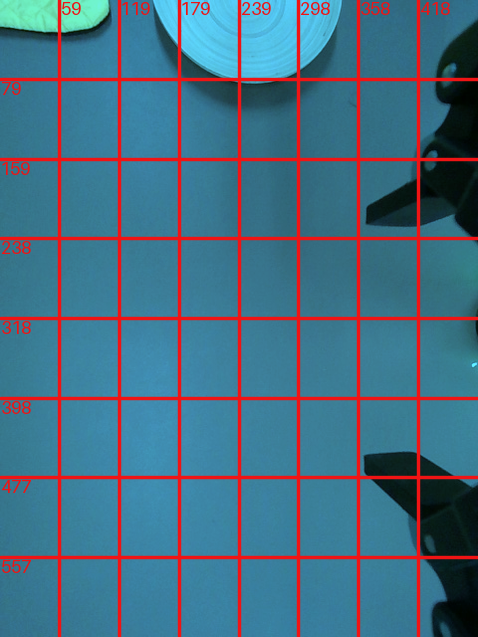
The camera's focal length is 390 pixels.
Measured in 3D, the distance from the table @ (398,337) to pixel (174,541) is 52.8 cm.
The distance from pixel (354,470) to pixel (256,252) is 42.8 cm.
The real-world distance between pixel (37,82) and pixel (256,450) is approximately 68.5 cm.
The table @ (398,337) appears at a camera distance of 69.7 cm.
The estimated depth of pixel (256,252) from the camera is 64.9 cm.
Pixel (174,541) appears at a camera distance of 65.0 cm.
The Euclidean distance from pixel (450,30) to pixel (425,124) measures 17.3 cm.
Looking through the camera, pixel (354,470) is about 69.5 cm away.
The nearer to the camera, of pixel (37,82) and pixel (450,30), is pixel (37,82).
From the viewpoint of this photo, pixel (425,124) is 68.6 cm away.
